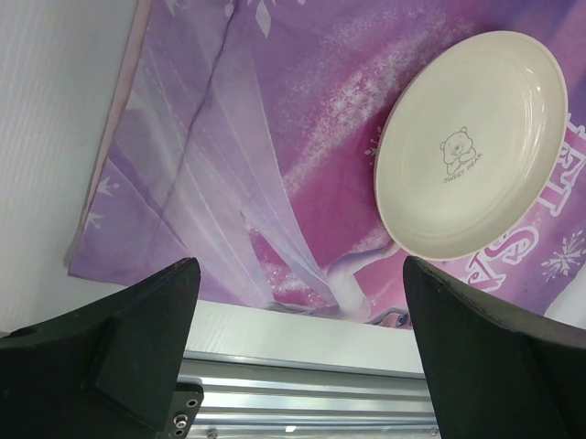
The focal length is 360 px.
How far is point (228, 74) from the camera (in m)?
0.24
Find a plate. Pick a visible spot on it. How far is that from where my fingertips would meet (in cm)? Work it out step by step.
Where the fingertips would meet: pixel (300, 266), depth ≈ 14.9 cm
Plate: pixel (474, 130), depth ≈ 31.9 cm
Forward = object depth - fingertip depth = 31.9 - 14.9 = 17.0 cm
Right of the fingertips ≈ 15.8 cm
Down from the fingertips ≈ -10.0 cm
Total distance = √(forward² + right² + down²) = √(17.0² + 15.8² + (-10.0)²) = 25.3 cm
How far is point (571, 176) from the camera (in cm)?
39.3
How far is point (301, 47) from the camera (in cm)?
24.3
